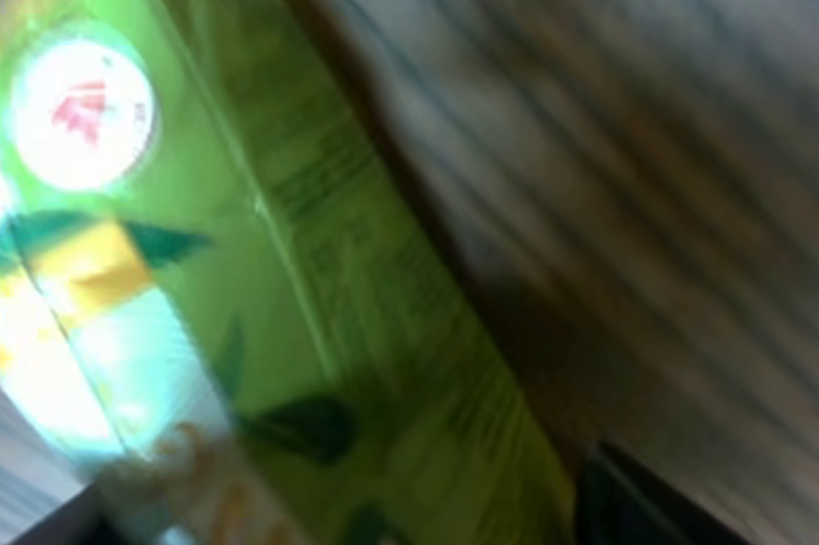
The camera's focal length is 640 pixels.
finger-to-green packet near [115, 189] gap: 5.8 cm.
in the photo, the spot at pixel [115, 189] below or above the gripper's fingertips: Above.
